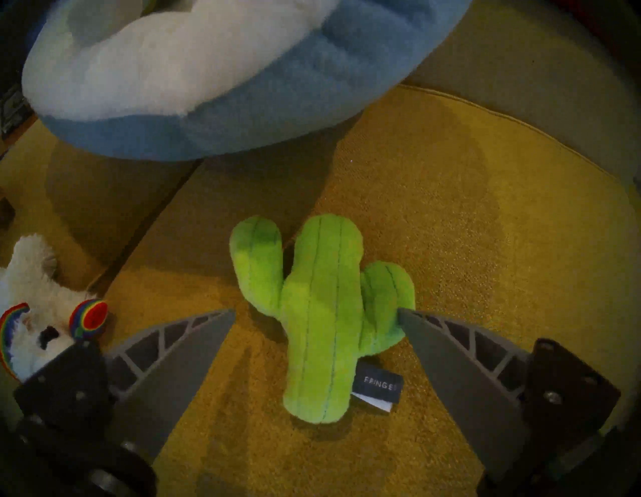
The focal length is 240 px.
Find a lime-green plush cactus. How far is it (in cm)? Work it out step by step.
Location: (334, 309)
Edge pixels: (282, 323), (408, 275)
Size in the image = √((408 - 282)² + (323 - 275)²) = 135 px
Physical size ≈ 6.7 cm
Depth = focal length × physical size / size in the image = 240 × 6.7 / 135 = 11.9 cm
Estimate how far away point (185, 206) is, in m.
0.20
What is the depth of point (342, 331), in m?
0.10
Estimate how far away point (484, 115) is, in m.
0.25
